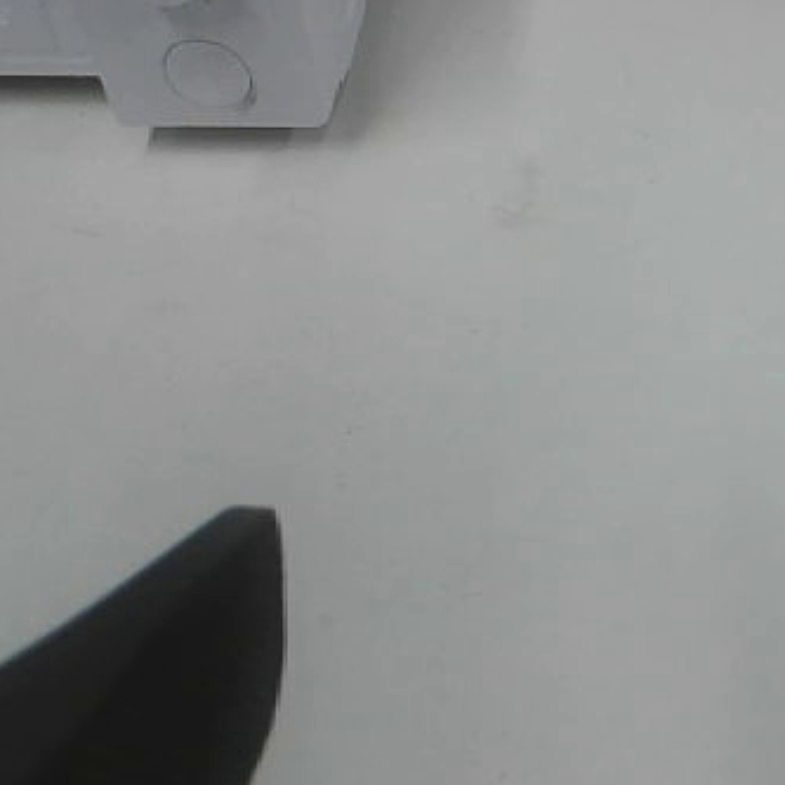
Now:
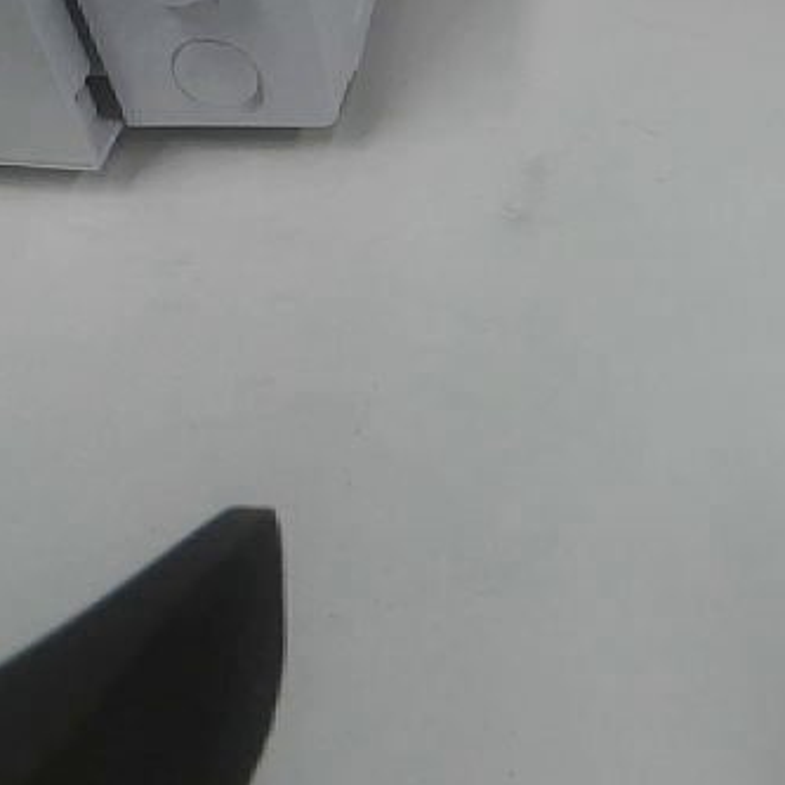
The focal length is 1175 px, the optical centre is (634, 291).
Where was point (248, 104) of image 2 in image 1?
[240, 105]
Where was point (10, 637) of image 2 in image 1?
[1, 640]
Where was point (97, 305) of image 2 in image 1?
[88, 306]
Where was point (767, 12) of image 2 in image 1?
[760, 13]
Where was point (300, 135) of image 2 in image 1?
[292, 134]
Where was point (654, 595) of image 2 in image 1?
[648, 596]
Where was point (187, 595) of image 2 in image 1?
on the gripper
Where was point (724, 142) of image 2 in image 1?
[718, 143]
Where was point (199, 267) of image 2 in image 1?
[190, 268]
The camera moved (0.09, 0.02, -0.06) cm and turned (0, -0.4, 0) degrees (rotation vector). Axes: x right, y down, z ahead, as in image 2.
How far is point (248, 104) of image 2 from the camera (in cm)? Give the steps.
In image 1: (240, 105)
Lens distortion: small
With the camera's turn undone = (240, 105) rotated by (0, 0.4, 0) degrees = (249, 105)
Shift in x = 249 - 248 = 1 px, too small to triangulate
Depth by eye ~ 51.2 cm
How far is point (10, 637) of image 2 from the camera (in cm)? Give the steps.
In image 1: (1, 640)
Lens distortion: too large to triangulate
Depth by eye ~ 37.9 cm
